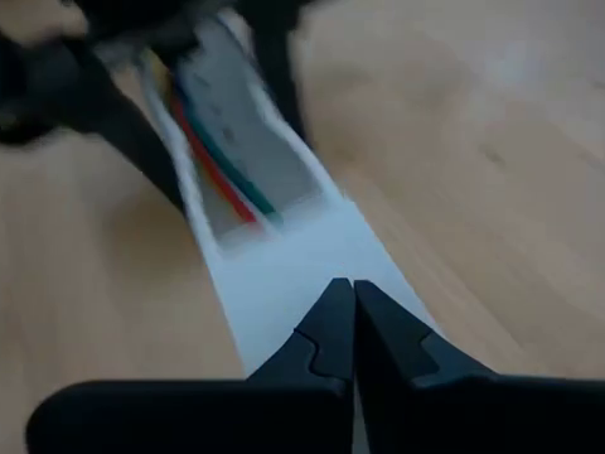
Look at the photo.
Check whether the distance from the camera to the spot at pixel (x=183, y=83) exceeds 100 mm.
yes

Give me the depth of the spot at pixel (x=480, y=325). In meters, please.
about 0.141 m

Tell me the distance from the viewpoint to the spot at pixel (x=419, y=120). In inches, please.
about 7.4 in

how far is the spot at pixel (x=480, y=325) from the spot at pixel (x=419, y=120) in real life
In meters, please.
about 0.095 m

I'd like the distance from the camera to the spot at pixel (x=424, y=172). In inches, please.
about 6.9 in

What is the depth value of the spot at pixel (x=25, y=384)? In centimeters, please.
about 16.1 cm

